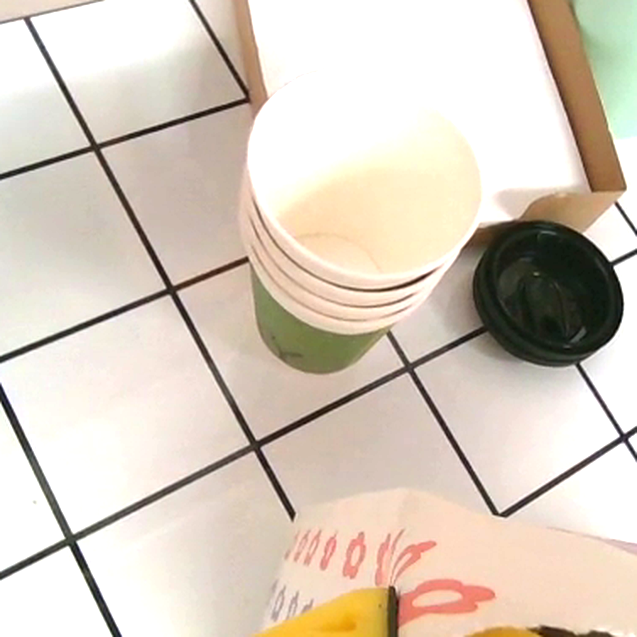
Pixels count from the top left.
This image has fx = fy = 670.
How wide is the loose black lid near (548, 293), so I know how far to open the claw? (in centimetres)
9.0
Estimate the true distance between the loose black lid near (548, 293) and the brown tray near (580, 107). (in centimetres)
12.7
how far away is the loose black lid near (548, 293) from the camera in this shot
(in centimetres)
41.0
